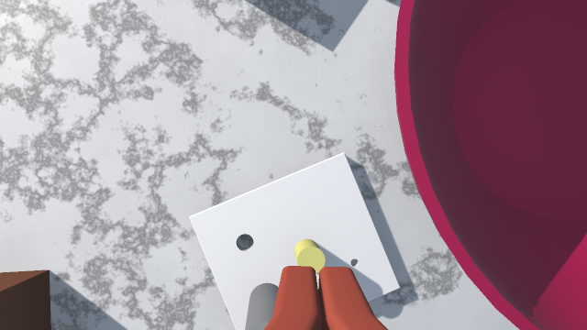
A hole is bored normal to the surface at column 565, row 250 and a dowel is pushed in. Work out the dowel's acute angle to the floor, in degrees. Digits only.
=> 43
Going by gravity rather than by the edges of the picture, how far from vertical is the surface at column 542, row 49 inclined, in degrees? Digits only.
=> 90
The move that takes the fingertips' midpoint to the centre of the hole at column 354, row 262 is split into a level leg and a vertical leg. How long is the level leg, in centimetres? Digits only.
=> 3.5
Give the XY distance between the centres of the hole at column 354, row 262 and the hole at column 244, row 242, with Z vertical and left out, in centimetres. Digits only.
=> 6.1
